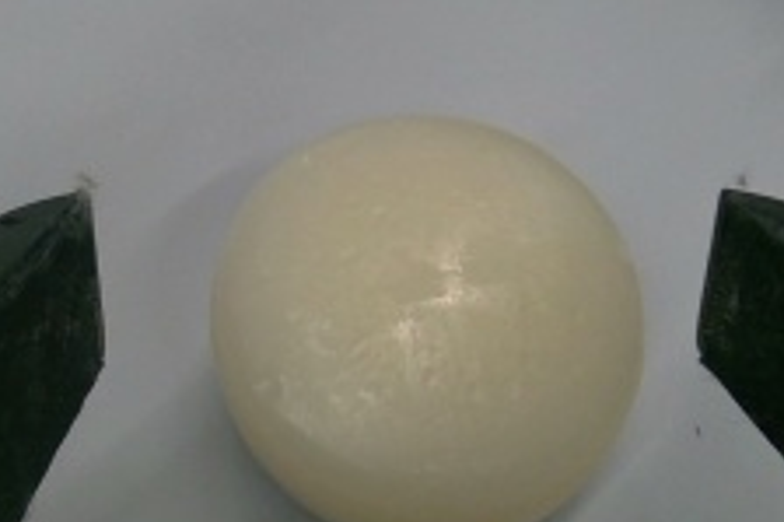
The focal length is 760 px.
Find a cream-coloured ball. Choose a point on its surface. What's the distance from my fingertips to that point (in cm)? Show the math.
Where the fingertips would meet: pixel (387, 240), depth ≈ 11.4 cm
Cream-coloured ball: pixel (428, 303), depth ≈ 10.9 cm
Ahead = object depth − fingertip depth = 10.9 − 11.4 = -0.5 cm
Right of the fingertips ≈ 0.6 cm
Down from the fingertips ≈ 0.9 cm
Total distance = √(ahead² + right² + down²) = √((-0.5)² + 0.6² + 0.9²) = 1.2 cm
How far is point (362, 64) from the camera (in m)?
0.17
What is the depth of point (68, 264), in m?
0.09
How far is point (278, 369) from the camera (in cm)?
10.8
